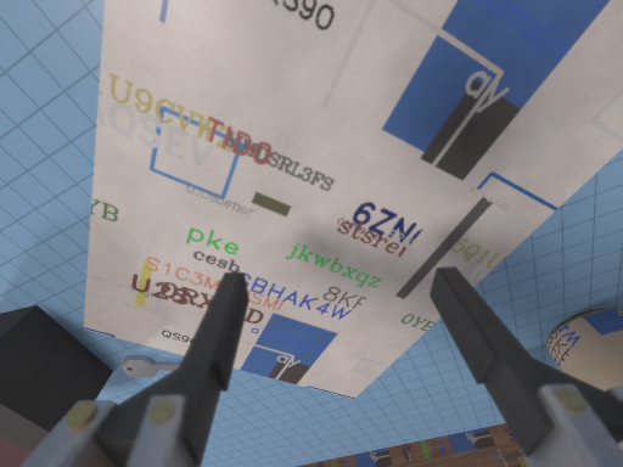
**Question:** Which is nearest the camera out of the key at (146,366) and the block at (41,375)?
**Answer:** The block is nearer.

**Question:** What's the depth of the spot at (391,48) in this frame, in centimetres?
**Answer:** 10.3 centimeters from the camera.

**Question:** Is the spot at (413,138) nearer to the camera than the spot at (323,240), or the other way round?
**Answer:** That would be the spot at (413,138).

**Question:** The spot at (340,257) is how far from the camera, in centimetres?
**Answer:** Estimated at 15.5 centimeters.

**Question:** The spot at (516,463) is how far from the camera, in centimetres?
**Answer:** Estimated at 39.9 centimeters.

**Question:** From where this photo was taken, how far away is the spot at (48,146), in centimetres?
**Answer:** It's 12.3 centimeters away.

